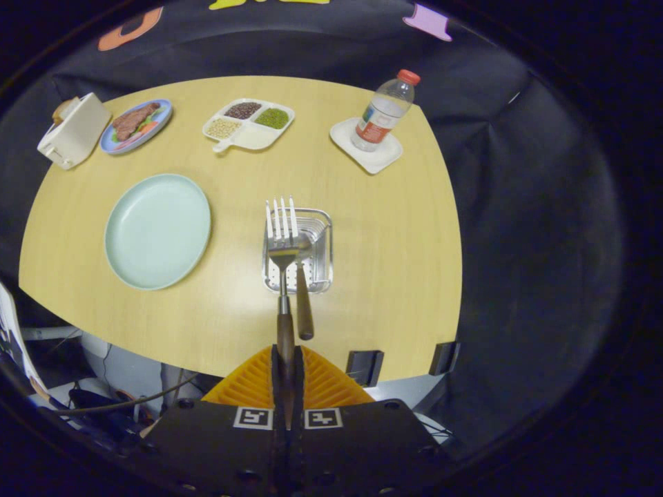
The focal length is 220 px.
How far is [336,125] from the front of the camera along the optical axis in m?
0.397

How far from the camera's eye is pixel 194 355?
25.9cm

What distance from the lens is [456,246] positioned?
16.43 inches

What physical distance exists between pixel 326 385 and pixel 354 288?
259 millimetres

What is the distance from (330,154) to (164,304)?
421 millimetres

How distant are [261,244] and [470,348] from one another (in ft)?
2.586

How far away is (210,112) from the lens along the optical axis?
1.158 ft

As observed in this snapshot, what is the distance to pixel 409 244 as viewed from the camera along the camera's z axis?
0.386 m

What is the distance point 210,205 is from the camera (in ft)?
1.034

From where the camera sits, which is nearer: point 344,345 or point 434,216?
point 344,345

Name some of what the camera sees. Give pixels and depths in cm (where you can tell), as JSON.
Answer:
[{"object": "fork", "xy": [282, 238]}, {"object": "wire cutlery holder", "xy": [320, 259]}, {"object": "white square coaster", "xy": [367, 159], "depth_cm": 39.8}, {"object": "table", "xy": [387, 275], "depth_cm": 36.2}, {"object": "pale green plate", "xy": [158, 230], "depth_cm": 27.8}]

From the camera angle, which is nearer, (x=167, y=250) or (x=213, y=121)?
(x=167, y=250)

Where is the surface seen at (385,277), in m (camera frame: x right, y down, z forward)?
(0.090, 0.055, 0.360)

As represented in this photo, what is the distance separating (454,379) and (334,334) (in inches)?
27.34

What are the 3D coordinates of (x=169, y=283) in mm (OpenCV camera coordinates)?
(-228, 57, 252)

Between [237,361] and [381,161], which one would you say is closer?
[237,361]

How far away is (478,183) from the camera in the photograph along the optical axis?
73.6cm

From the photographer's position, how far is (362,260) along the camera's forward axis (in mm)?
357
